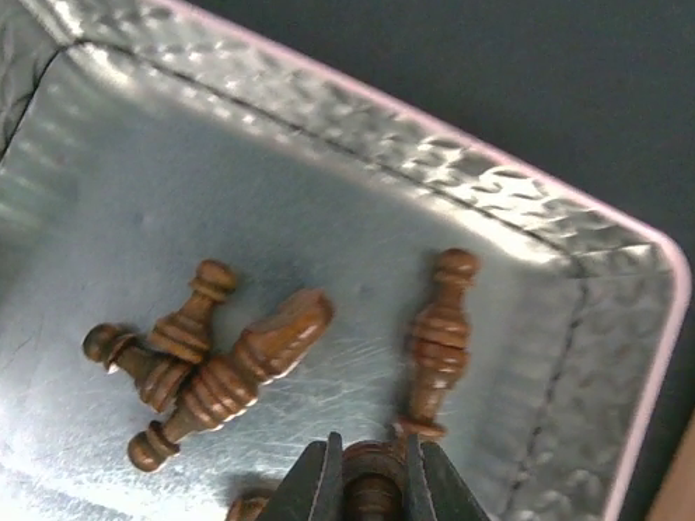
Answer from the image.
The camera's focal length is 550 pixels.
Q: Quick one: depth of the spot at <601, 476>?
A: 12.6 cm
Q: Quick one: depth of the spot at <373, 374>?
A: 16.0 cm
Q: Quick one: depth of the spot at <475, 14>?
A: 17.8 cm
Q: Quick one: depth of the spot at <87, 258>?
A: 15.4 cm
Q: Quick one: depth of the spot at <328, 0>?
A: 17.2 cm
